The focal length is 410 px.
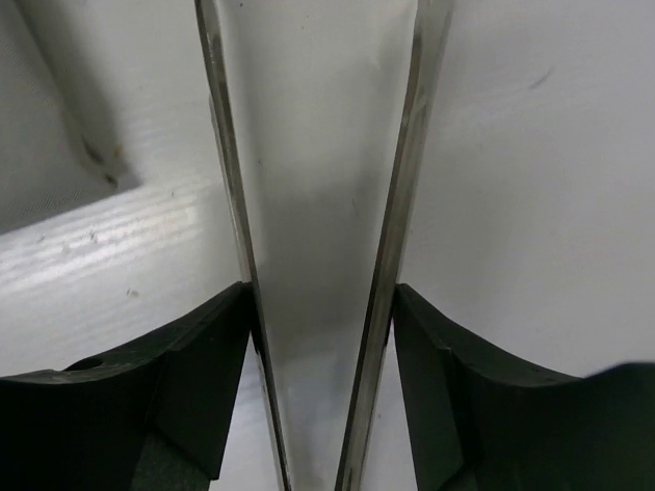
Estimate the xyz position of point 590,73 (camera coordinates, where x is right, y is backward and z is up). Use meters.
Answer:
(0.102, -0.153, 0.067)

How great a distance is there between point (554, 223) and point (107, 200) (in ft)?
0.556

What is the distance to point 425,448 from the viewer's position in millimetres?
95

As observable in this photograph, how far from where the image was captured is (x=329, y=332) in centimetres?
15.9

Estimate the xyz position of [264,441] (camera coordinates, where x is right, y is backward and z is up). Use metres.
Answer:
(-0.025, -0.164, -0.079)

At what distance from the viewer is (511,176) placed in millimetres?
157

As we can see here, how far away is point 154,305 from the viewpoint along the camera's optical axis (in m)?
0.150

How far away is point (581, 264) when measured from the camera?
0.166 meters

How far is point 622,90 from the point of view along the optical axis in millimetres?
156

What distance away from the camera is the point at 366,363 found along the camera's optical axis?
0.163 metres

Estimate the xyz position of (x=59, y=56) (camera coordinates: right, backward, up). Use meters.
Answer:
(-0.085, -0.130, 0.060)

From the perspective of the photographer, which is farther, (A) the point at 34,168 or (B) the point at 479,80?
(B) the point at 479,80

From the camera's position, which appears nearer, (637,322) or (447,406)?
(447,406)

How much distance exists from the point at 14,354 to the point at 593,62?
0.790 ft

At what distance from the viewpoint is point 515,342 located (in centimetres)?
16.9

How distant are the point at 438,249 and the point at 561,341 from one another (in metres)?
0.071

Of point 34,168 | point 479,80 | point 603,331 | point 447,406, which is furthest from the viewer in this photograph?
point 603,331

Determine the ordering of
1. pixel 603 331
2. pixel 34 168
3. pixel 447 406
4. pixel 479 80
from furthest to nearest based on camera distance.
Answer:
pixel 603 331 → pixel 479 80 → pixel 34 168 → pixel 447 406

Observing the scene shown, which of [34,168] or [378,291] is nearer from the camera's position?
[34,168]

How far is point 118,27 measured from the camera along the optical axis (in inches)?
5.17

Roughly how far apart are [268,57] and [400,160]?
0.059 metres

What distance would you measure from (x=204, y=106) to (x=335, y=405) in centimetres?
12.4

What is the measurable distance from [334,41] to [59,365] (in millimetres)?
153
